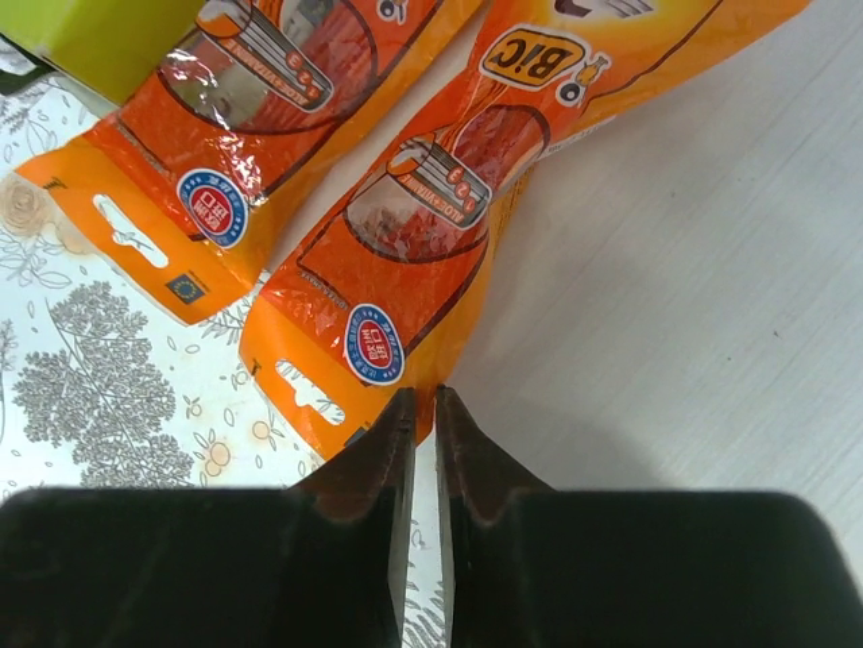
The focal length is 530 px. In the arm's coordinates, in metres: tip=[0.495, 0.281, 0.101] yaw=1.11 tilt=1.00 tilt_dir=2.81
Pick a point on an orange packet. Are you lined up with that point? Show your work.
Orange packet: at (370, 309)
Spot straight below the gripper: (427, 398)
Gap right in the image ≈ -0.014 m
Gap up in the image ≈ 0.024 m
Image right, in the arm's axes = (cos(yaw), sin(yaw)) = (cos(1.11), sin(1.11)) = (0.445, 0.896)
Image up, in the arm's axes = (-sin(yaw), cos(yaw)) = (-0.896, 0.445)
Move = gap right × image right + gap up × image up = -0.014 × (0.445, 0.896) + 0.024 × (-0.896, 0.445) = (-0.028, -0.002) m
Target = tip + move = (0.495, 0.281) + (-0.028, -0.002) = (0.467, 0.279) m
Length of the move = √((-0.028)² + (-0.002)²) = 0.028 m
Lined up (within 0.02 m)? 0.028 ≥ 0.02, so no
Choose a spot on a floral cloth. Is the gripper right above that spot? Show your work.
Floral cloth: at (122, 394)
Spot straight below the gripper: (427, 398)
Gap right in the image ≈ -0.174 m
Gap up in the image ≈ 0.000 m
Image right, in the arm's axes = (cos(yaw), sin(yaw)) = (cos(1.11), sin(1.11)) = (0.445, 0.896)
Image up, in the arm's axes = (-sin(yaw), cos(yaw)) = (-0.896, 0.445)
Move = gap right × image right + gap up × image up = -0.174 × (0.445, 0.896) + 0.000 × (-0.896, 0.445) = (-0.077, -0.156) m
Target = tip + move = (0.495, 0.281) + (-0.077, -0.156) = (0.418, 0.125) m
Length of the move = √((-0.077)² + (-0.156)²) = 0.174 m
Lined up (within 0.02 m)? 0.174 ≥ 0.02, so no
